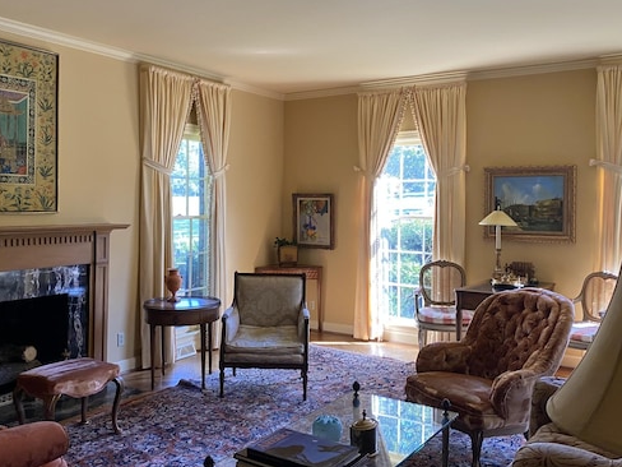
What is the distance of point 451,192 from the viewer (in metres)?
6.02

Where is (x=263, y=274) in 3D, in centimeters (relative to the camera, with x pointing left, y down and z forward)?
(43, 37, 522)

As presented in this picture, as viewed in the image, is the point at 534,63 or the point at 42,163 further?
the point at 534,63

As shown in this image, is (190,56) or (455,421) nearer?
(455,421)

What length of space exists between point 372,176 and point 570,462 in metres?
4.94

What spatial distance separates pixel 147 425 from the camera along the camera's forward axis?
12.9 ft

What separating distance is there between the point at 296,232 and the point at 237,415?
130 inches

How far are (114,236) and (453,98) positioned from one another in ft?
11.8

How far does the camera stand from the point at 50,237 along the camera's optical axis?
4329 mm

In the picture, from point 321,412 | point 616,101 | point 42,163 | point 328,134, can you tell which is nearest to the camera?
point 321,412

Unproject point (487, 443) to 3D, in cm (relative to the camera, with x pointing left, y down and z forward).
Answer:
(-113, 135, 385)

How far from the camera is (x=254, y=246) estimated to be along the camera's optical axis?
683cm

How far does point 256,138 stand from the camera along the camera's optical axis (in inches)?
267

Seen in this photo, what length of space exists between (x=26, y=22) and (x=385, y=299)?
14.8 feet

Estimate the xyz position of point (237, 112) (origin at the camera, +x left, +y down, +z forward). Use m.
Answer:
(0.83, -1.36, 6.47)

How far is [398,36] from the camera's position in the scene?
4.62 m

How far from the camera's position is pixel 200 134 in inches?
232

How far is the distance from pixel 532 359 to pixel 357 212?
350cm

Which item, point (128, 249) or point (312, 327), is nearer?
point (128, 249)

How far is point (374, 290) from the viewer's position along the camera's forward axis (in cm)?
661

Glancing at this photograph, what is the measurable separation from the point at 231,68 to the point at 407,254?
2776mm

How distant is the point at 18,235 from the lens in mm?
4098

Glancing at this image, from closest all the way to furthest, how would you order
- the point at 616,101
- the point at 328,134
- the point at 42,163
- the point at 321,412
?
1. the point at 321,412
2. the point at 42,163
3. the point at 616,101
4. the point at 328,134
